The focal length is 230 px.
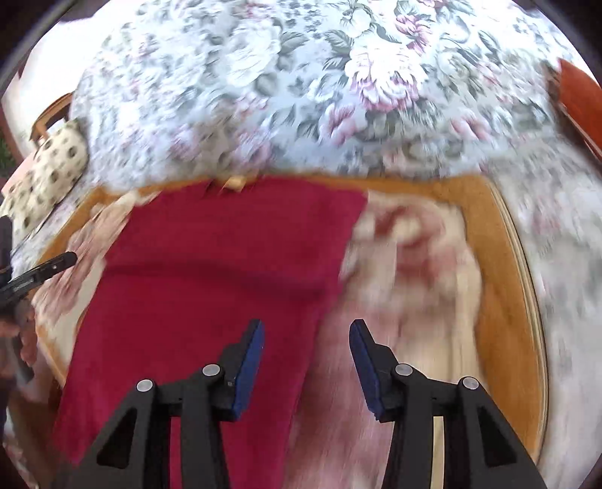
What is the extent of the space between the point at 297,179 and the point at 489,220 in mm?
267

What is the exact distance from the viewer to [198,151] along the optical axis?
374 millimetres

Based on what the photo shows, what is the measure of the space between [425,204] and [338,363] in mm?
220

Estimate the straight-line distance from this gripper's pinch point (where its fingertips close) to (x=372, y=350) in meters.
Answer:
0.049

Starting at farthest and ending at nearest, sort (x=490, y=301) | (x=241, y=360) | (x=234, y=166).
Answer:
1. (x=234, y=166)
2. (x=490, y=301)
3. (x=241, y=360)

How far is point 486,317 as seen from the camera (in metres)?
0.156

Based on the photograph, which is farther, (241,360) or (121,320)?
(121,320)

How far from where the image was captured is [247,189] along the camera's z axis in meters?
0.346

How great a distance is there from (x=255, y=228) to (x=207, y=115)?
26.3 centimetres

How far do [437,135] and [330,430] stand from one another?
1.195 ft

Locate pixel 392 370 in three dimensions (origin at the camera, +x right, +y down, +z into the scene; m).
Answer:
(0.034, 0.039, 0.076)

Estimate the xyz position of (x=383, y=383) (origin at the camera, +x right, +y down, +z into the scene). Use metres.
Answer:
(0.029, 0.042, 0.072)

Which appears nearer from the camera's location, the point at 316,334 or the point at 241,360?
the point at 241,360

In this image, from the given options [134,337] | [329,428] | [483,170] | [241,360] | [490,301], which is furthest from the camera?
[483,170]

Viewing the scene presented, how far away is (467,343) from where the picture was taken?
0.153 metres

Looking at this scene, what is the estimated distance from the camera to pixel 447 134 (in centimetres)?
24.0

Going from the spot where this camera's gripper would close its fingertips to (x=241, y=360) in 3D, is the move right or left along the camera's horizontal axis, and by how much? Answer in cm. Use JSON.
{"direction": "left", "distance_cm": 2.5}

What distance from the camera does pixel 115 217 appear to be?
405mm

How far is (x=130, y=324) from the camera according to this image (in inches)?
8.42

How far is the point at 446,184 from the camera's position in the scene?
0.899 feet

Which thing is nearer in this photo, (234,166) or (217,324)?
(217,324)

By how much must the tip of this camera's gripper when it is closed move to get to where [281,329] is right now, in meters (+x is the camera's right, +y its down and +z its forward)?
(-0.018, 0.015, 0.057)

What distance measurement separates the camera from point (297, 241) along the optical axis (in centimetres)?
24.1

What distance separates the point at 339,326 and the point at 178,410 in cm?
14.9

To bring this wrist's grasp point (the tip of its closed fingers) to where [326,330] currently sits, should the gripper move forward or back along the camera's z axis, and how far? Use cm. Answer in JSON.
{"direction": "forward", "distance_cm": 6.0}

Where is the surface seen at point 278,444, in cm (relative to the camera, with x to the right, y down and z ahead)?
(-1.7, 12.7, 13.0)

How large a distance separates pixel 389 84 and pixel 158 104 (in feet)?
1.508
